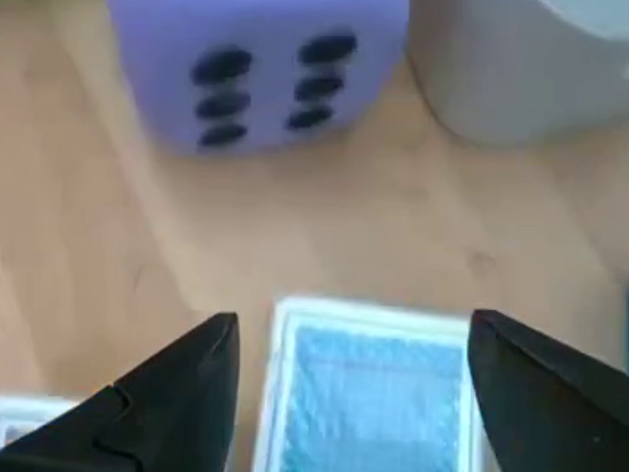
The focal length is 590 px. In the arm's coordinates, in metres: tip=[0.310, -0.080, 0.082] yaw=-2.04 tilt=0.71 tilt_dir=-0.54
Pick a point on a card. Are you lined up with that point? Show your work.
Card: pixel (370, 429)
Going straight down, the gripper lands at: (316, 373)
Error right in the picture ≈ 0.016 m
Error up in the picture ≈ -0.016 m
Picture right, in the arm's axes = (cos(yaw), sin(yaw)) = (cos(-2.04), sin(-2.04)) = (-0.452, -0.892)
Picture up, in the arm's axes = (-sin(yaw), cos(yaw)) = (0.892, -0.452)
Move = error right · picture right + error up · picture up = 0.016 · (-0.452, -0.892) + (-0.016) · (0.892, -0.452) = (-0.022, -0.007) m
New position = tip + move = (0.310, -0.080) + (-0.022, -0.007) = (0.288, -0.087) m
Length of the move = √((-0.022)² + (-0.007)²) = 0.023 m
Lined up (within 0.02 m)? 0.023 ≥ 0.02, so no
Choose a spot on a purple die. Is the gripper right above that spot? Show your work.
Purple die: pixel (255, 6)
Going straight down, the gripper lands at: (316, 373)
Error right in the picture ≈ -0.021 m
Error up in the picture ≈ 0.077 m
Picture right, in the arm's axes = (cos(yaw), sin(yaw)) = (cos(-2.04), sin(-2.04)) = (-0.452, -0.892)
Picture up, in the arm's axes = (-sin(yaw), cos(yaw)) = (0.892, -0.452)
Move = error right · picture right + error up · picture up = -0.021 · (-0.452, -0.892) + 0.077 · (0.892, -0.452) = (0.078, -0.016) m
New position = tip + move = (0.310, -0.080) + (0.078, -0.016) = (0.388, -0.096) m
Length of the move = √(0.078² + (-0.016)²) = 0.080 m
Lined up (within 0.02 m)? 0.080 ≥ 0.02, so no
